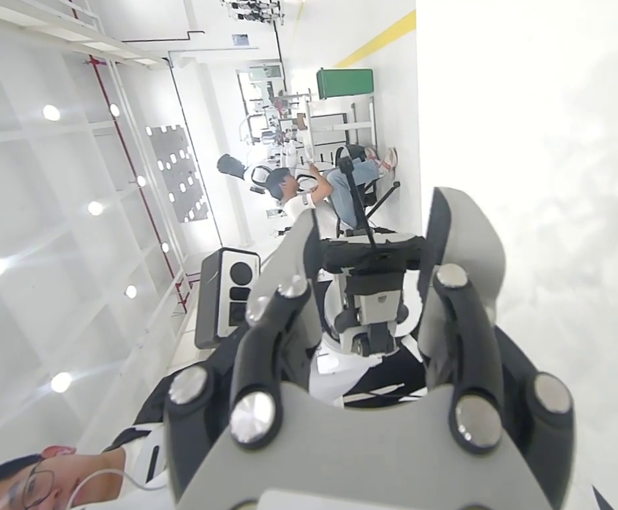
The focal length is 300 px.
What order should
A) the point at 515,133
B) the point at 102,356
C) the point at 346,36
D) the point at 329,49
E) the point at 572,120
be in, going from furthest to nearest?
the point at 102,356
the point at 329,49
the point at 346,36
the point at 515,133
the point at 572,120

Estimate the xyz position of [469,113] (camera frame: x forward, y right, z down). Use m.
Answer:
(0.313, 0.200, -0.176)

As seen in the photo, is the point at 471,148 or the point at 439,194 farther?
the point at 471,148

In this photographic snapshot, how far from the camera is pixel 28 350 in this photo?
452.3 centimetres

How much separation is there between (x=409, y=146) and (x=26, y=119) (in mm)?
5438

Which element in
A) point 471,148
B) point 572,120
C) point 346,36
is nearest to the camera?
point 572,120

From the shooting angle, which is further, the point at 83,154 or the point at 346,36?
the point at 83,154

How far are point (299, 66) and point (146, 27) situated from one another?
293.8cm

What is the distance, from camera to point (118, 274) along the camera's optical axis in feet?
18.928

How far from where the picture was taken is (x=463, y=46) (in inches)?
11.51

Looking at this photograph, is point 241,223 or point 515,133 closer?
point 515,133

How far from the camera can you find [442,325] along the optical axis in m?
0.079

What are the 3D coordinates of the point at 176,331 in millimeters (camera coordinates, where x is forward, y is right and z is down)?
(6812, -2488, 1417)

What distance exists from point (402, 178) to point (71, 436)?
529.8cm

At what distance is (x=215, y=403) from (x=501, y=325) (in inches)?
15.04

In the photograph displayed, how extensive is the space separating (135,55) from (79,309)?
4.480 metres

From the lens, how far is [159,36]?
570.7 centimetres

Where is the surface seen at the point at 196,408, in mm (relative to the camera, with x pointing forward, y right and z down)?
(77, -23, 32)

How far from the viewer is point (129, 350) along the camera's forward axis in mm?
5756

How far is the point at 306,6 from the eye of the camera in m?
4.099

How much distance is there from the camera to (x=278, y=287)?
9.4cm

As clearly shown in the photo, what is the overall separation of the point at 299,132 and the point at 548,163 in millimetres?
3017

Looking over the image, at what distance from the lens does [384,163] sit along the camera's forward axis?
7.890 ft
